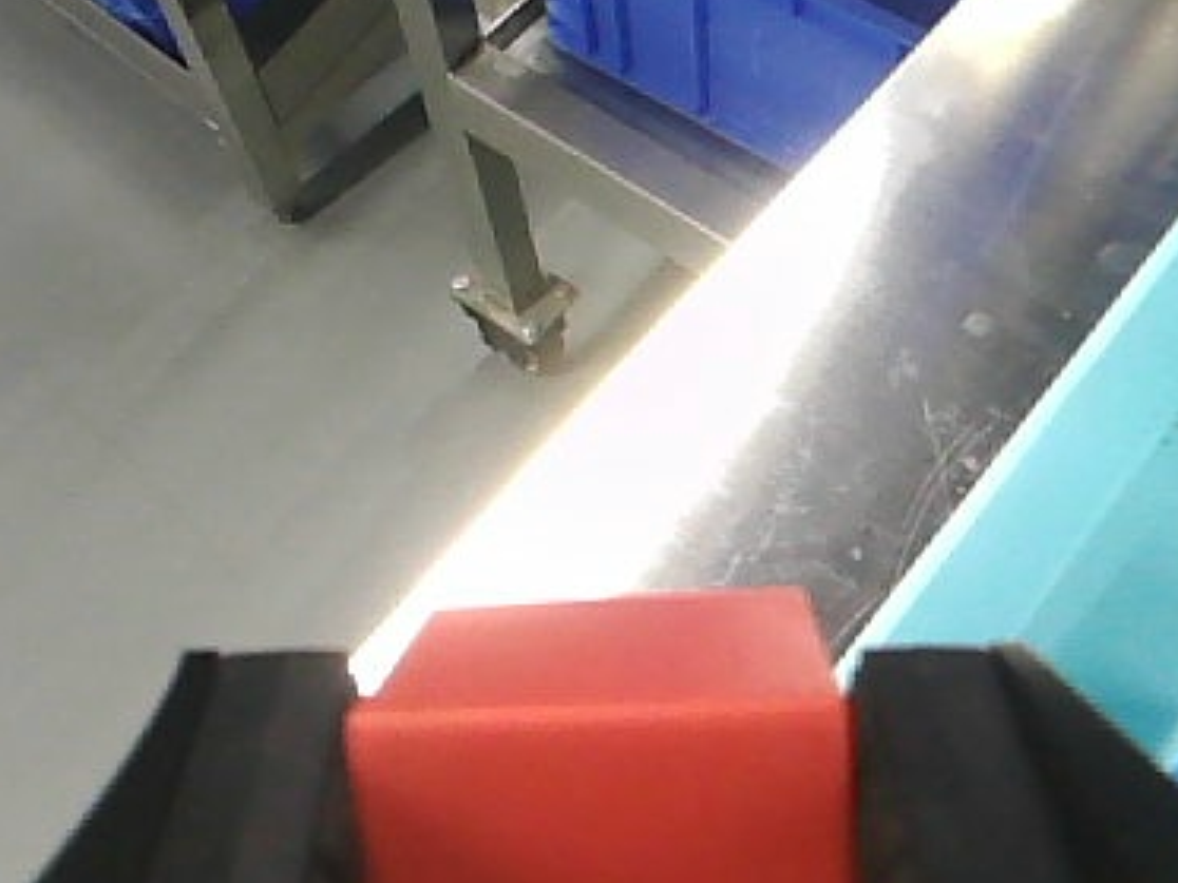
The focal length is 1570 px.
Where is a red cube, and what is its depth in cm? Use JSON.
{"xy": [584, 843], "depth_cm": 10.3}
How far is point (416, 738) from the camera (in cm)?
10.2
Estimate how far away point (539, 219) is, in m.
1.49
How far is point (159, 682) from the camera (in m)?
1.25
